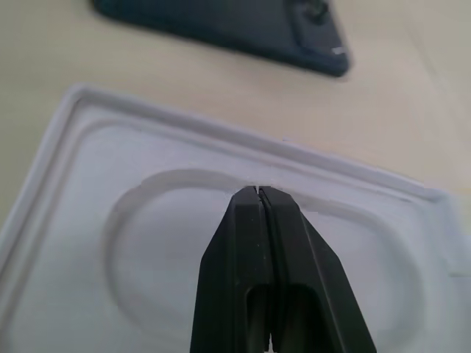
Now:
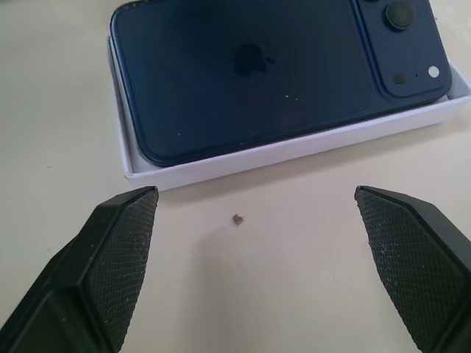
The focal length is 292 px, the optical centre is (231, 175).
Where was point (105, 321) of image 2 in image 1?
on the gripper
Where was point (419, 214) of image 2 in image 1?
on the gripper
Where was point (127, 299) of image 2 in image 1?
on the gripper
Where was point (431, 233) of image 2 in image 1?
on the gripper
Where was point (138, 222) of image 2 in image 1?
on the gripper
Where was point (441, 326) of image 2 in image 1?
on the gripper
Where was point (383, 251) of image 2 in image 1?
on the gripper
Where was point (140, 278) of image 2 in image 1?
on the gripper
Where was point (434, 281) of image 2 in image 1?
on the gripper
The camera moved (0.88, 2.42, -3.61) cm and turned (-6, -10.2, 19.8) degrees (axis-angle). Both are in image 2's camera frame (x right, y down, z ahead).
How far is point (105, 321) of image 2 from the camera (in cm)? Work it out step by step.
Same point in image 1: it moves with the camera, so can't triangulate
Depth by eye ≈ 6.1 cm
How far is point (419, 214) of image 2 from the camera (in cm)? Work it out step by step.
Same point in image 1: it moves with the camera, so can't triangulate
Depth by eye ≈ 7.0 cm
